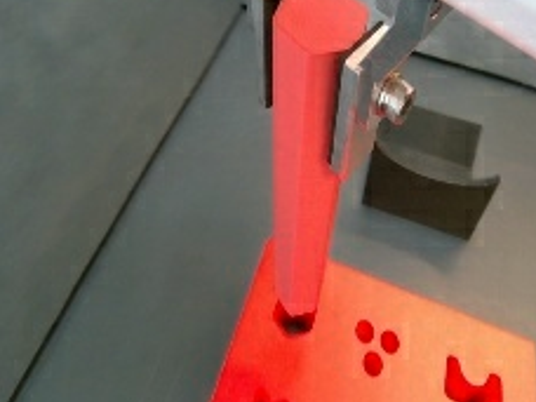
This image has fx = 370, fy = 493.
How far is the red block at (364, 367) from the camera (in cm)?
28.5
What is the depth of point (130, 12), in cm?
43.8
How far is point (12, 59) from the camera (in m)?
0.335
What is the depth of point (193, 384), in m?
0.320
